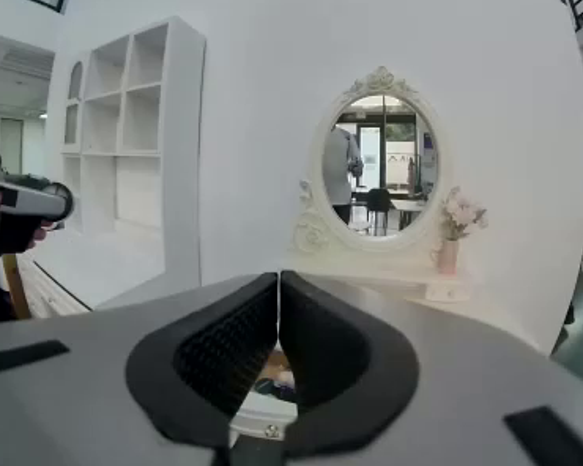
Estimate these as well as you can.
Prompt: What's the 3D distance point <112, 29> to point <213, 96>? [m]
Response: My estimate is 1.249 m.

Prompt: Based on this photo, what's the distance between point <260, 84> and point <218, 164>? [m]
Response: Around 0.431 m.

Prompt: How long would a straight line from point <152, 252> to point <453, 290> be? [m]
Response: My estimate is 1.318 m.

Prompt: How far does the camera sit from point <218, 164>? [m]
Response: Approximately 1.077 m.

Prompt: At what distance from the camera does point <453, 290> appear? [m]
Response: Estimated at 0.792 m.

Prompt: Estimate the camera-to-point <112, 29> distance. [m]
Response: I'd say 1.076 m.

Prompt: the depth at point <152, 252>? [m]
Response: About 1.144 m.

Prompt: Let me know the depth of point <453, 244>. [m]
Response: Roughly 0.796 m from the viewpoint.

